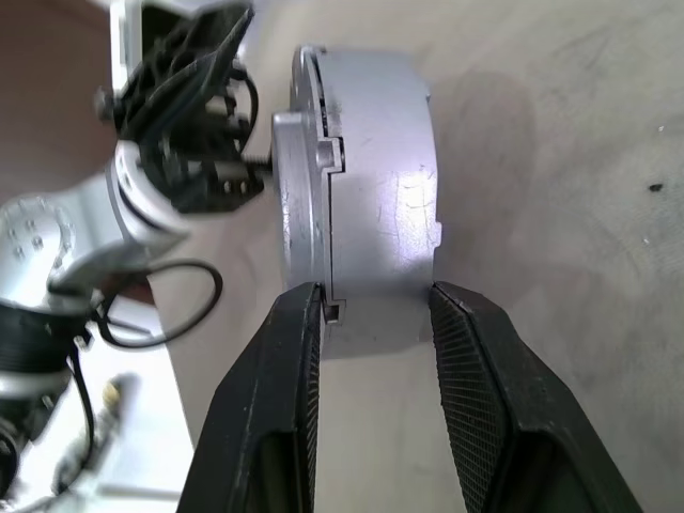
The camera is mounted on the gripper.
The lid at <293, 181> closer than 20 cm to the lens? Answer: yes
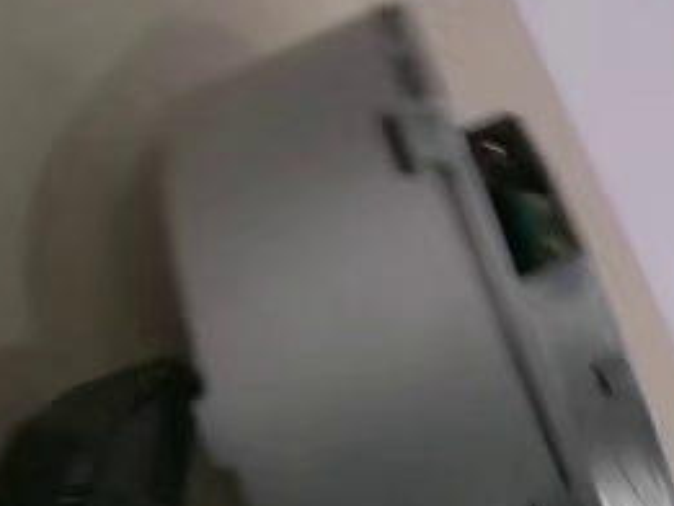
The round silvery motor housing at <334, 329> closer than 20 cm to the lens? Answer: yes
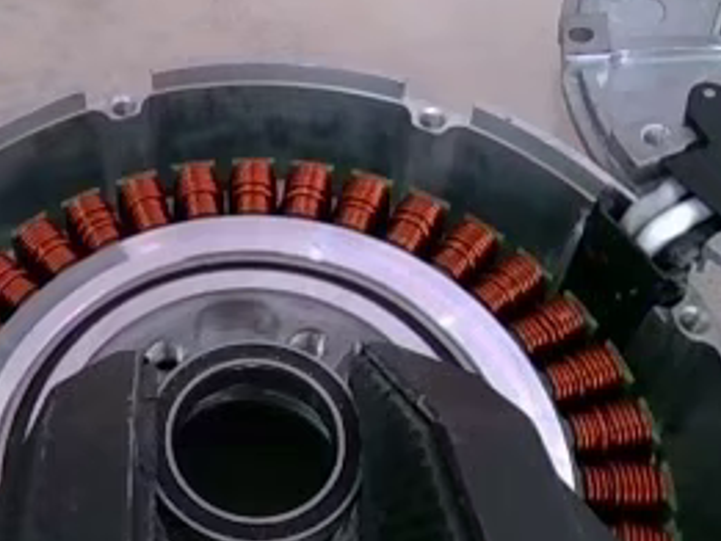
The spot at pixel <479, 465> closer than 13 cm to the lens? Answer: yes
